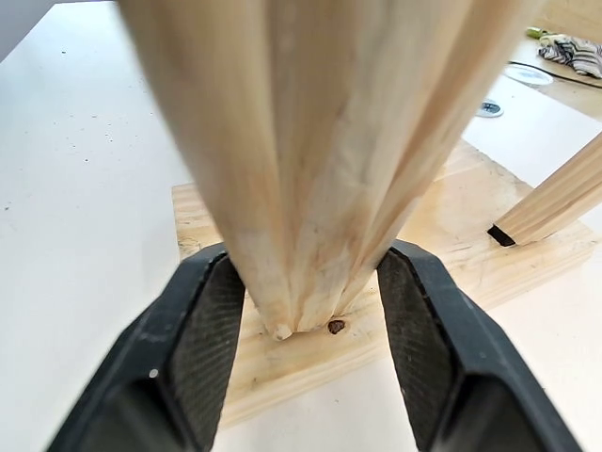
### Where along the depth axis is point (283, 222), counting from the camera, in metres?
0.063

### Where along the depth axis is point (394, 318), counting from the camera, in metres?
0.078

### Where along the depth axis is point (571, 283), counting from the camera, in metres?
0.153

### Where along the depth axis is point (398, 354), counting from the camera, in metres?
0.076

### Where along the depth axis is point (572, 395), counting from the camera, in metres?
0.123

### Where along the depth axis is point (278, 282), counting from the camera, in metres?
0.079

